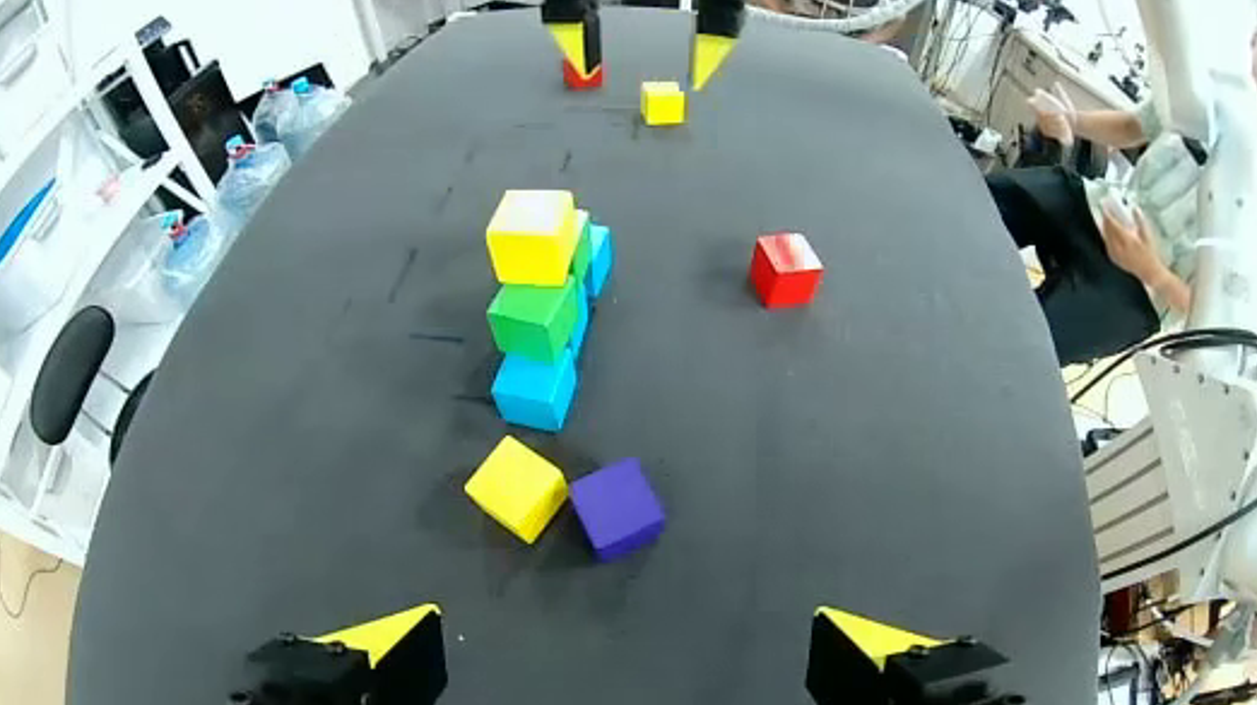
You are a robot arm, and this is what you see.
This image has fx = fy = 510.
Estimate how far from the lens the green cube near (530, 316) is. 20.5cm from the camera.
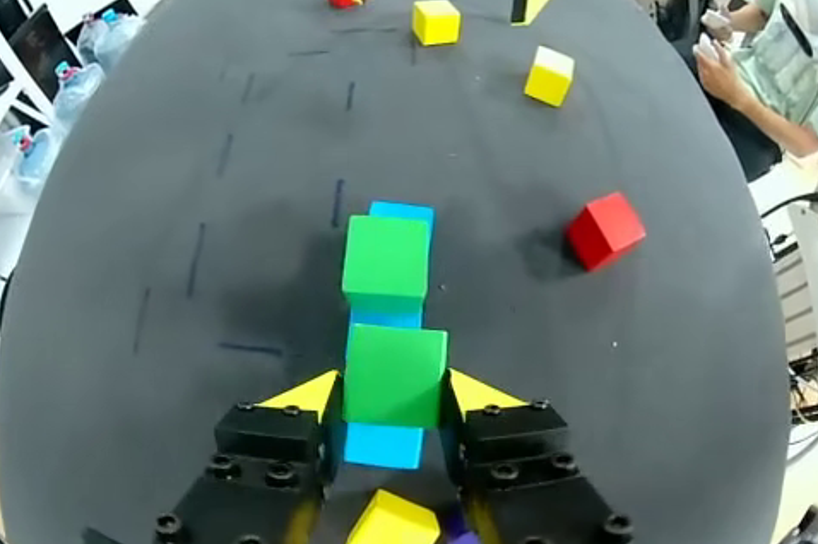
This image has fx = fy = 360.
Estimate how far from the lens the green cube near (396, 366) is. 9.9cm from the camera.
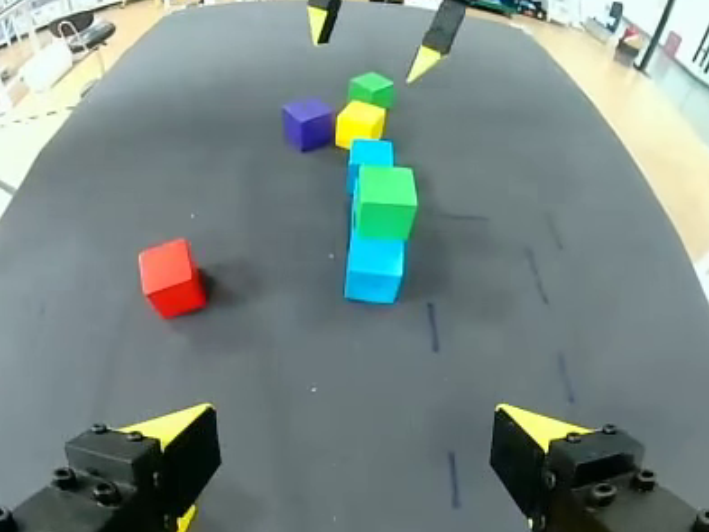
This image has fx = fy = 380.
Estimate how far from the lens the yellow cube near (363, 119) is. 27.8cm from the camera.
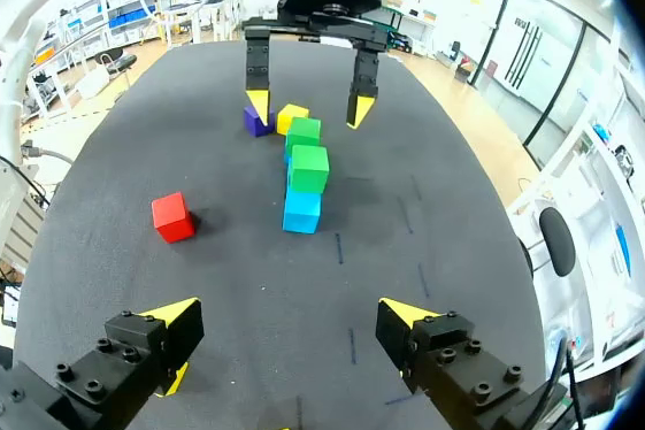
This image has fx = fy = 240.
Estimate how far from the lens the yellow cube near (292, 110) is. 28.6cm from the camera.
